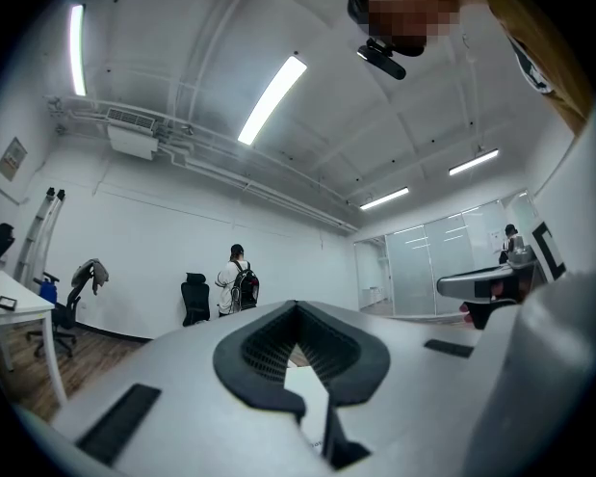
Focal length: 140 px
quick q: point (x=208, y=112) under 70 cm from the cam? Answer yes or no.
no
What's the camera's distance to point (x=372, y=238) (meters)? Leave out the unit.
4.182
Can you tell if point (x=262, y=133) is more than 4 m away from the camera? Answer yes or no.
no
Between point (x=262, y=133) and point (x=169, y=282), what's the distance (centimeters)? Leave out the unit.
292.1
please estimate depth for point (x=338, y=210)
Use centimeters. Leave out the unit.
458.4
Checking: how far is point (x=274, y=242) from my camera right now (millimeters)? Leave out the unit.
3006
